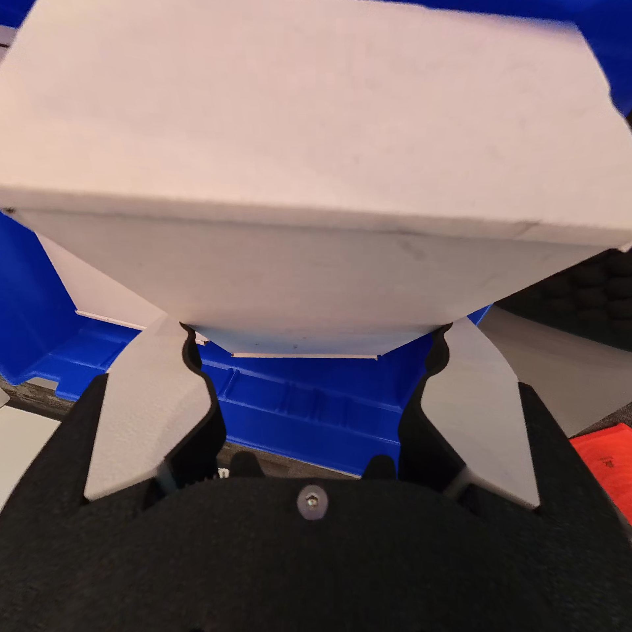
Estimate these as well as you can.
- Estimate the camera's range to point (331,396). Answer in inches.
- Around 8.1 inches.
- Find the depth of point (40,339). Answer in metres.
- I'd estimate 0.193 metres.
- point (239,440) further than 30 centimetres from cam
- No.
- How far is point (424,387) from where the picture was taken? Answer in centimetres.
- 7.8 centimetres from the camera.
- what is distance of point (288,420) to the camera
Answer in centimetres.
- I'd say 18.9 centimetres.
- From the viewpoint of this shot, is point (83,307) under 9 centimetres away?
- No.
